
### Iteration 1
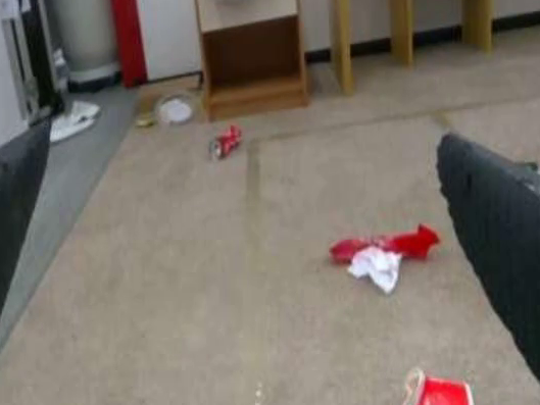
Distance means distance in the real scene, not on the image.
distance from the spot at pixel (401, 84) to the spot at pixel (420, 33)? 48 cm
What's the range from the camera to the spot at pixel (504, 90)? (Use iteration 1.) 180 cm

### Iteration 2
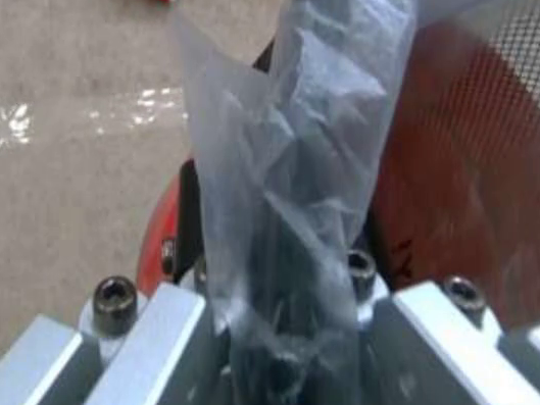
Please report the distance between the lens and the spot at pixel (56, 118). 55 cm

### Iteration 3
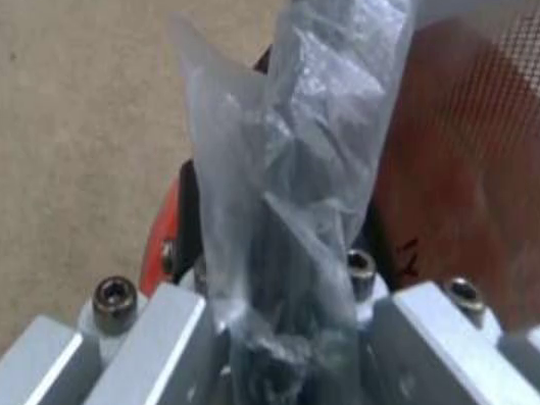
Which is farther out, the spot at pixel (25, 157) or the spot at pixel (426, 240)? the spot at pixel (25, 157)
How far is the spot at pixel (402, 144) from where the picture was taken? 24 cm
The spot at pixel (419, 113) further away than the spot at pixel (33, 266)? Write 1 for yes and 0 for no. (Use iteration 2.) 0
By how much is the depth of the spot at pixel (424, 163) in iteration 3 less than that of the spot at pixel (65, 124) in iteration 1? 187 cm

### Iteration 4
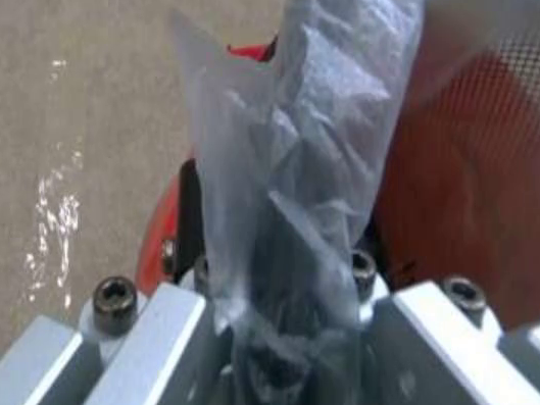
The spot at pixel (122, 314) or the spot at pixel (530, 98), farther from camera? the spot at pixel (530, 98)
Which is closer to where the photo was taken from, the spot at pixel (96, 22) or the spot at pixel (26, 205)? the spot at pixel (26, 205)
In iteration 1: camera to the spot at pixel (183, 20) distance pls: 234 cm
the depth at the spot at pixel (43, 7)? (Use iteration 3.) 57 cm
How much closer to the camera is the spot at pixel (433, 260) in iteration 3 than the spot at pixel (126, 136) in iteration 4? 24 cm
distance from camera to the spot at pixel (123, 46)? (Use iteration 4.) 54 cm
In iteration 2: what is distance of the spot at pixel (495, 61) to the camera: 22 cm
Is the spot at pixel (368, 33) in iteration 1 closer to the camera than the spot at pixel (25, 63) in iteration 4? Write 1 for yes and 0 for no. 0
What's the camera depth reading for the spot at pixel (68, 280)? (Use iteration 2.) 49 cm
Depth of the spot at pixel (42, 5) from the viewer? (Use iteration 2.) 59 cm
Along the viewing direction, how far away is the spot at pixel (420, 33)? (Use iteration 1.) 235 cm
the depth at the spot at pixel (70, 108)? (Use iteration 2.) 55 cm
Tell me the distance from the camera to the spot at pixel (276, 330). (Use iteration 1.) 99 cm
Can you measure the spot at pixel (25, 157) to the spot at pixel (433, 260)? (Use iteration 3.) 41 cm
